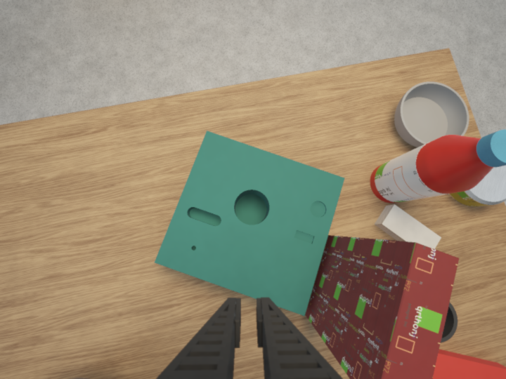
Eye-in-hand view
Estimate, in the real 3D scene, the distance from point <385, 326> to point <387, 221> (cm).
20.9
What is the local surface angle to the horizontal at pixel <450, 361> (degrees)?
0
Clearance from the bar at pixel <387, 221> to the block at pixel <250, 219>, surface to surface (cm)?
7.6
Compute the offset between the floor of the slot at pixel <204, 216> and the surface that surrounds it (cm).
1.5
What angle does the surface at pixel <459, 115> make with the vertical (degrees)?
10
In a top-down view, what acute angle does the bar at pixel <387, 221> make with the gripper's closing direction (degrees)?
37
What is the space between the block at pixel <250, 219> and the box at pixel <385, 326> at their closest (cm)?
0.9
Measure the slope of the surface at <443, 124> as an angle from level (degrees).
0
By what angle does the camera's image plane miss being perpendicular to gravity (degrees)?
9
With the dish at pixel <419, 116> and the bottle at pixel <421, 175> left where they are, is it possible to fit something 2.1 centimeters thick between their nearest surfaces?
yes
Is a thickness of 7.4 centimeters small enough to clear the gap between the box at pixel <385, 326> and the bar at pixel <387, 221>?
no
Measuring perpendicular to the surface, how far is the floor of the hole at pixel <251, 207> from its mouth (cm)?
4.2
